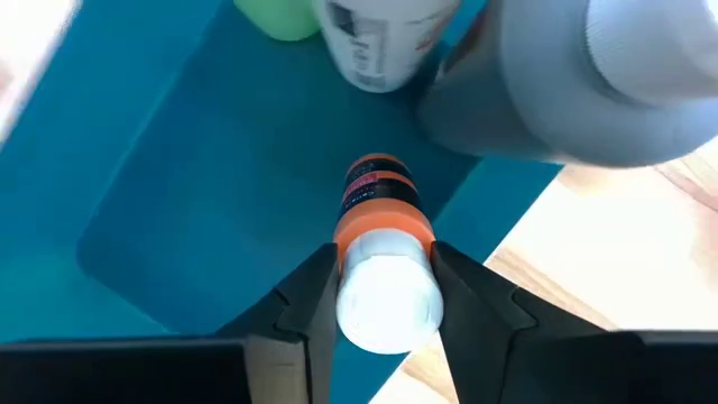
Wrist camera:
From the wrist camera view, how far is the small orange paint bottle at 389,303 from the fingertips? Distance is 2.0 centimetres.
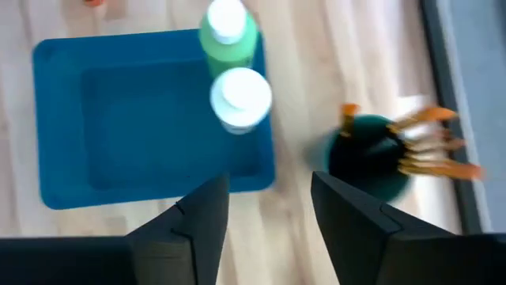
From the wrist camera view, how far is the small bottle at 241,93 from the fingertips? Distance is 9.6 centimetres.
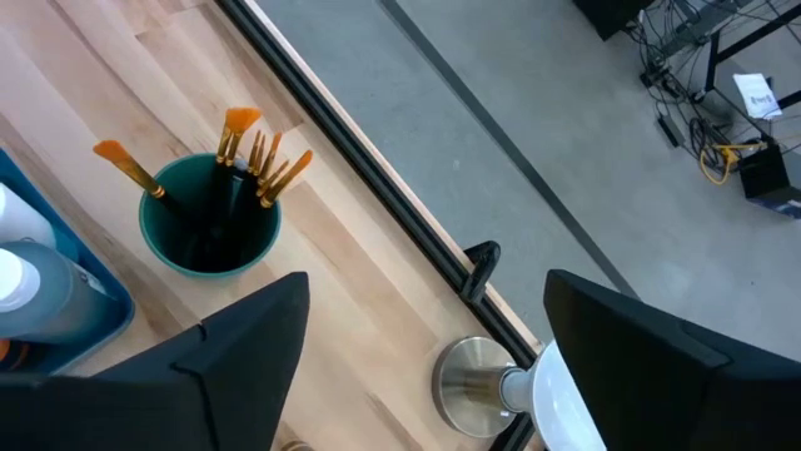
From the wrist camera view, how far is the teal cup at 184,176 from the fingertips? Distance is 23.6 centimetres.
